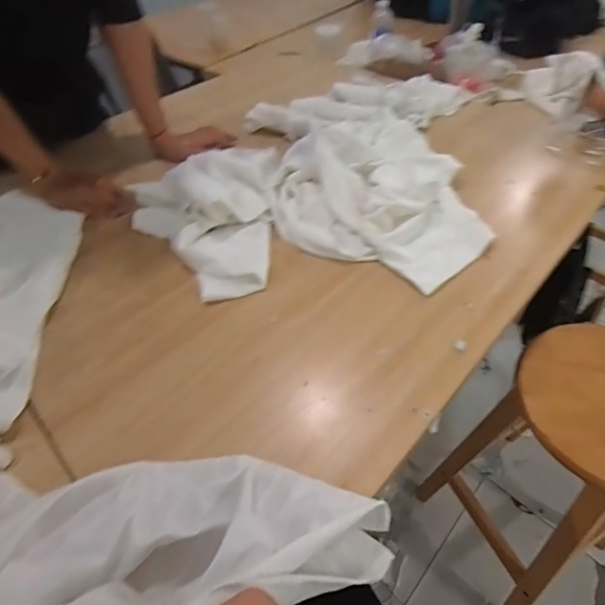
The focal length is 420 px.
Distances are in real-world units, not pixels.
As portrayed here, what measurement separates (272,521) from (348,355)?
238mm

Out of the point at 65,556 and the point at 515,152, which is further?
the point at 515,152

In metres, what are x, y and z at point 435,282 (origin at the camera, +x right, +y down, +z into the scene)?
(0.224, -0.036, 0.678)

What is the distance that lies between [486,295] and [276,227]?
0.407 metres

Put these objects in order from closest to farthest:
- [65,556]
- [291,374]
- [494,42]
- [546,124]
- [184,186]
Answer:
[65,556] < [291,374] < [184,186] < [546,124] < [494,42]

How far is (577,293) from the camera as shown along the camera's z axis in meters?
0.957

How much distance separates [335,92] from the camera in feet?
3.464

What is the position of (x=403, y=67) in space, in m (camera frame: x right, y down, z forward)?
(0.313, -0.725, 1.203)

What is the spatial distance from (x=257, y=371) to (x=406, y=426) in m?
0.224

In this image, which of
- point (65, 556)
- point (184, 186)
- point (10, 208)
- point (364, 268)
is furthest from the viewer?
point (10, 208)

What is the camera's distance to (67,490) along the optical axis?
0.486 meters

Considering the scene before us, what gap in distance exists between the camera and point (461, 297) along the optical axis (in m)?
0.653

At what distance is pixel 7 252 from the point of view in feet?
2.739

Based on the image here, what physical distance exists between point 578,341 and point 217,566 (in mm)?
593

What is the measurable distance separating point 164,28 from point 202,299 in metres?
1.214

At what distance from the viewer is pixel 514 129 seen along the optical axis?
1.054 meters

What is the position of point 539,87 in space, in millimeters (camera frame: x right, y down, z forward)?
(707, -644, 1129)

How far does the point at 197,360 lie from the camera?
0.652 meters

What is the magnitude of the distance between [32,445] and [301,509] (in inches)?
14.66

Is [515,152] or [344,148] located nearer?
[344,148]

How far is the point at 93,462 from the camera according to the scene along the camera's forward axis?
575mm

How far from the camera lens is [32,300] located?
74.7cm

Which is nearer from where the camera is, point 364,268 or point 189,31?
point 364,268
